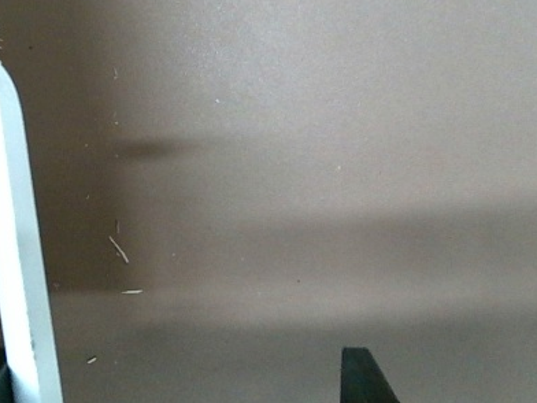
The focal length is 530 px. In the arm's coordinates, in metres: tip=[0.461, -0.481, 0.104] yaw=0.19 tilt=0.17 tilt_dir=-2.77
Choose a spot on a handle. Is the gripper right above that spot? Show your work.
Handle: at (10, 236)
Spot straight below the gripper: (235, 253)
Error right in the image: about -0.034 m
Error up in the image: about 0.048 m
Image right, in the arm's axes = (cos(yaw), sin(yaw)) = (cos(0.19), sin(0.19)) = (0.982, 0.189)
Image up, in the arm's axes = (-sin(yaw), cos(yaw)) = (-0.189, 0.982)
Move = error right * image right + error up * image up = -0.034 * (0.982, 0.189) + 0.048 * (-0.189, 0.982) = (-0.042, 0.041) m
Target = tip + move = (0.461, -0.481) + (-0.042, 0.041) = (0.419, -0.440) m
Length of the move = sqrt((-0.042)^2 + 0.041^2) = 0.059 m
Lined up (within 0.02 m)? 0.059 >= 0.02, so no
